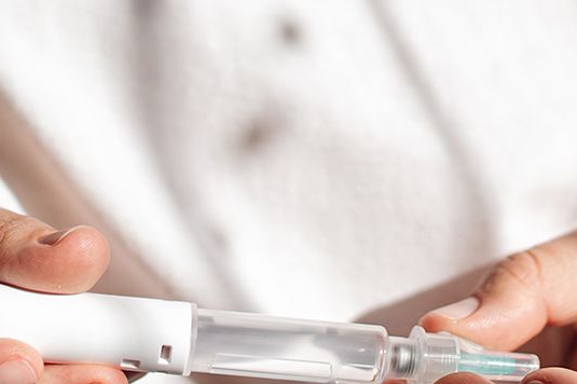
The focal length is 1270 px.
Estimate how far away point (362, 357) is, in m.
0.271
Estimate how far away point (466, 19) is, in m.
0.292
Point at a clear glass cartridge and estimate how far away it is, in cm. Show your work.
Location: (339, 351)
Edges: (196, 343), (537, 365)
Size in the image = sqrt((537 - 196)^2 + (365 - 343)^2) = 342 px
Actual size ≈ 7.2 cm
Depth = focal length * actual size / size in the image = 1270 * 7.2 / 342 = 26.7 cm
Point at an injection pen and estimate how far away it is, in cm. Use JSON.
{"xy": [98, 326], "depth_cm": 25.2}
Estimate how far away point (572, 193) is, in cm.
30.2
